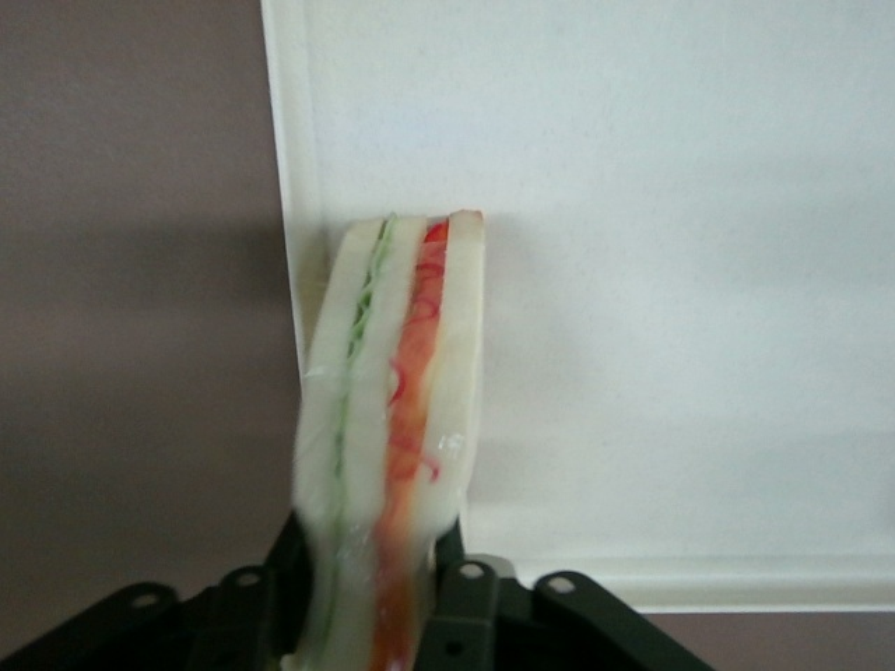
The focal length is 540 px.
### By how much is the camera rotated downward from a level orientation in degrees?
74

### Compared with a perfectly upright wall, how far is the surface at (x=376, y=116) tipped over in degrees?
90

